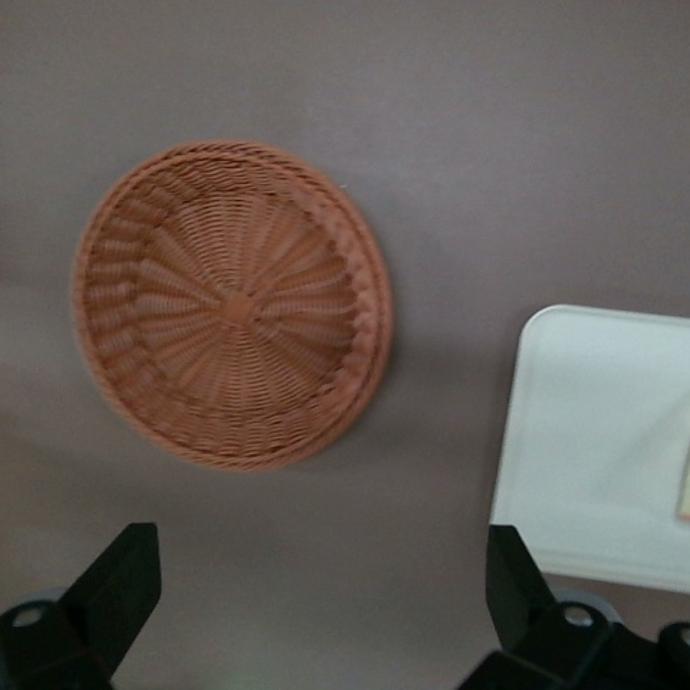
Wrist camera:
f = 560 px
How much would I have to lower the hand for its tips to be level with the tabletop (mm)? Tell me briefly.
The tips are 378 mm up.
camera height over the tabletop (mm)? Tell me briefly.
It's 526 mm up.
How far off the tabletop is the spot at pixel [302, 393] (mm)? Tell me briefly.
Its height is 15 mm.
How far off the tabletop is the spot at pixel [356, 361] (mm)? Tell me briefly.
It's 38 mm up.
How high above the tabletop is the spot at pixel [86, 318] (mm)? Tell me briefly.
It's 50 mm up.
